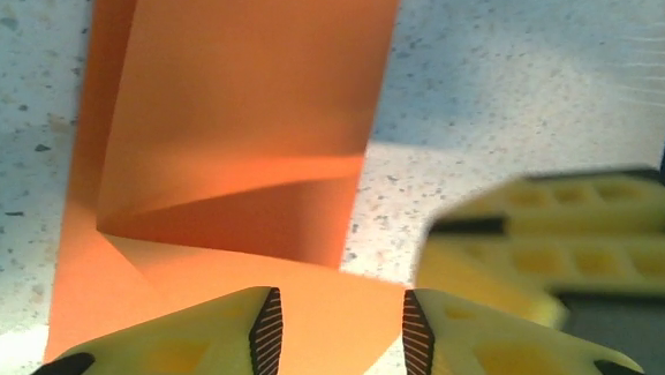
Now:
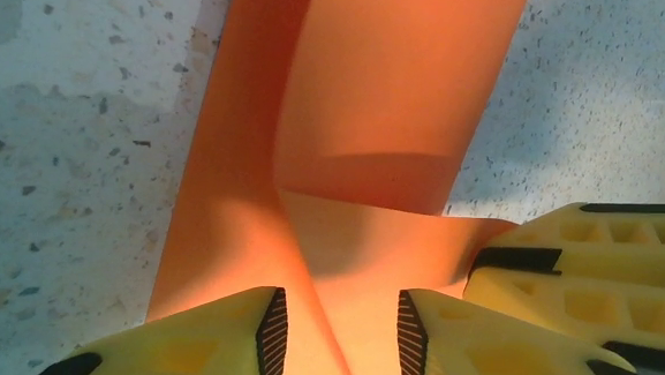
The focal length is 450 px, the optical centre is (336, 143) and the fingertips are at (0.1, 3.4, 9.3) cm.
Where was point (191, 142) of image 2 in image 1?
[64, 207]
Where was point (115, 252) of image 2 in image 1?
[3, 307]
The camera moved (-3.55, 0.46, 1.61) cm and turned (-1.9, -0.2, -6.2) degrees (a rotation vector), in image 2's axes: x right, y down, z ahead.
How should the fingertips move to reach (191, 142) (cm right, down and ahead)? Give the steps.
Match in image 1: (64, 207)
Lens distortion: small
Corrected for the turn = (64, 207) rotated by (1.9, 0.2, 6.2) degrees = (62, 162)
Shift in x = 62 − 191 = -129 px
Pixels from centre = 62 − 336 = -274 px
Depth = (focal length × move right − pixels from centre × move ahead) / shift = (450 × (-3.55) − (-274) × 1.61) / (-129) = (-1597.5 − (-441.14)) / (-129) = -1156.36 / (-129) = 9.0 cm
Right of the camera = (x − centre x) × depth / focal length = (191 − 336) × 9.0 / 450 = -2.9 cm
Down from the camera = (y − centre y) × depth / focal length = (142 − 143) × 9.0 / 450 = 0.0 cm
Offset = (right, down, depth) − fingertips = (-2.9, 0.0, 9.0) − (0.1, 3.4, 9.3) = (-3.0, -3.4, -0.3) cm
Between the fingers? no
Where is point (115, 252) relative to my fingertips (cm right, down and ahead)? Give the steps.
Match in image 1: (3, 307)
Lens distortion: small
Corrected for the turn = (3, 307) rotated by (1.9, 0.2, 6.2) degrees = (-6, 254)
Shift in x = -6 − 115 = -121 px
Pixels from centre = -6 − 336 = -342 px
Depth = (focal length × move right − pixels from centre × move ahead) / shift = (450 × (-3.55) − (-342) × 1.61) / (-121) = (-1597.5 − (-550.62)) / (-121) = -1046.88 / (-121) = 8.7 cm
Right of the camera = (x − centre x) × depth / focal length = (115 − 336) × 8.7 / 450 = -4.3 cm
Down from the camera = (y − centre y) × depth / focal length = (252 − 143) × 8.7 / 450 = 2.1 cm
Offset = (right, down, depth) − fingertips = (-4.3, 2.1, 8.7) − (0.1, 3.4, 9.3) = (-4.4, -1.3, -0.6) cm
Between the fingers? maybe
